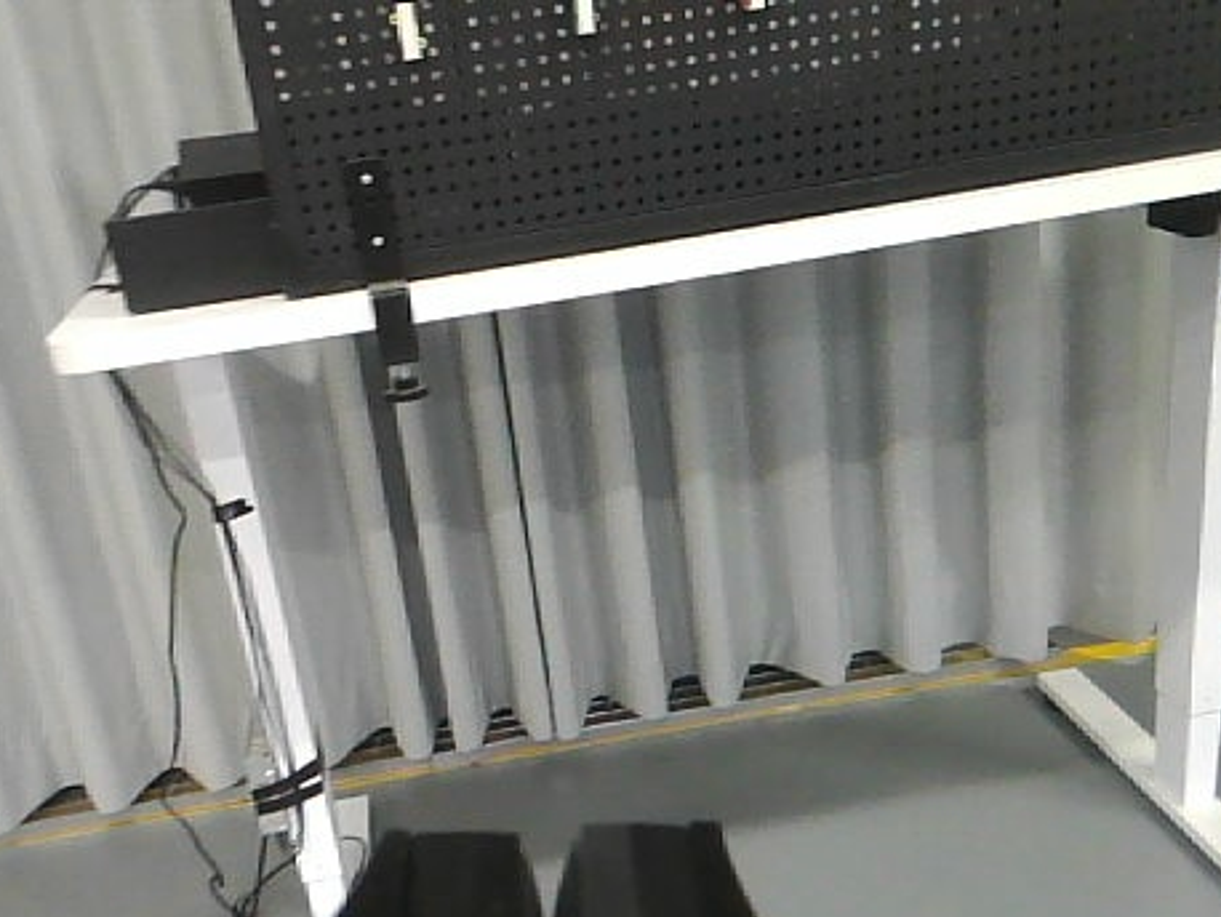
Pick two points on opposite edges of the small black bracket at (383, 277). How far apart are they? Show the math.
Physical size ≈ 18.5 cm
Edges: (363, 157), (405, 401)
Apparent size = √((405 − 363)² + (401 − 157)²) = 248 px
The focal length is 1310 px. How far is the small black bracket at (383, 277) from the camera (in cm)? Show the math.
Distance from the camera = focal length × physical size / apparent size = 1310 × 18.5 / 248 = 97.7 cm
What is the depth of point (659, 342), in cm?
177.6
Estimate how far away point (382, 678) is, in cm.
192.2
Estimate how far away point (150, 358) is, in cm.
100.7
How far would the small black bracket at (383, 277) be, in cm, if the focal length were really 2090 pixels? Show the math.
Distance from the camera = focal length × physical size / apparent size = 2090 × 18.5 / 248 = 155.9 cm
